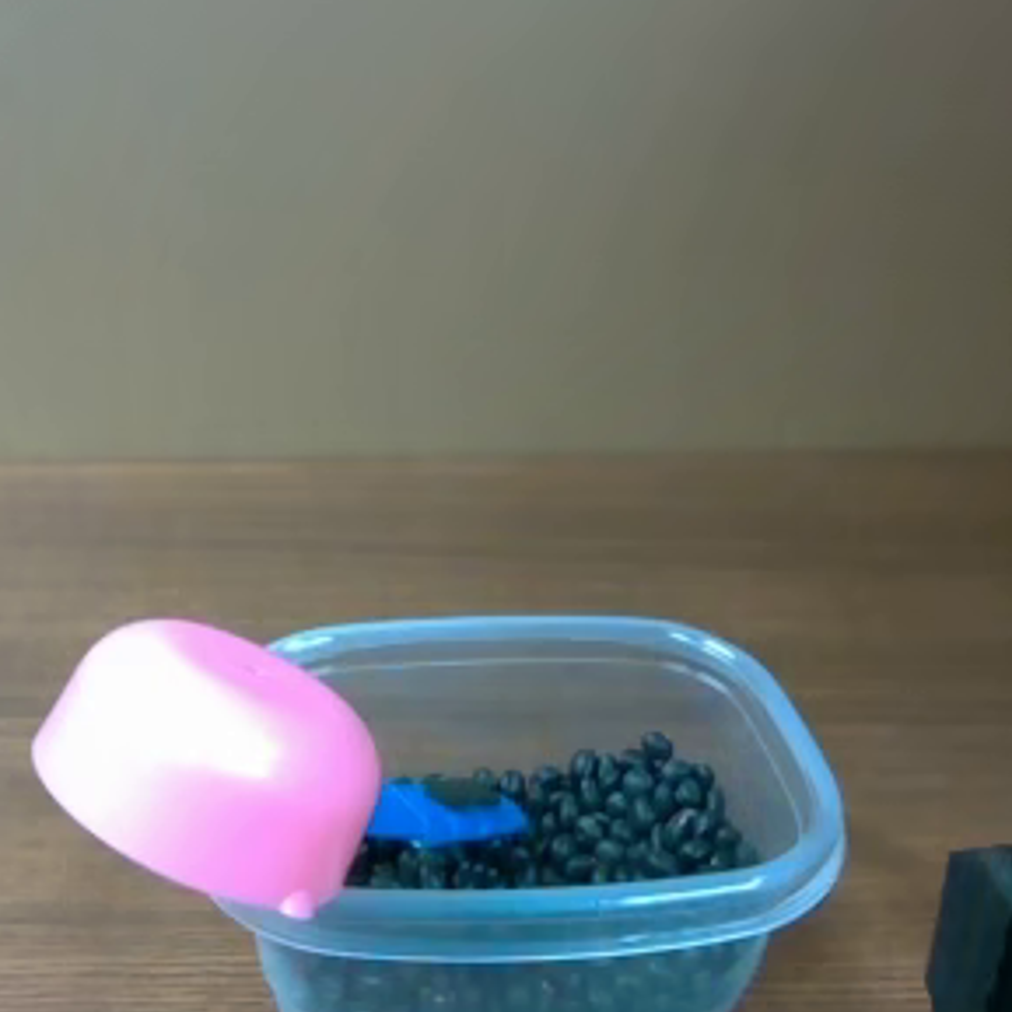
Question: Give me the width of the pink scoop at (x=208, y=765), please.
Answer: Approximately 6.7cm.

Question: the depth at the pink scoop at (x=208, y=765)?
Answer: Approximately 21.7cm.

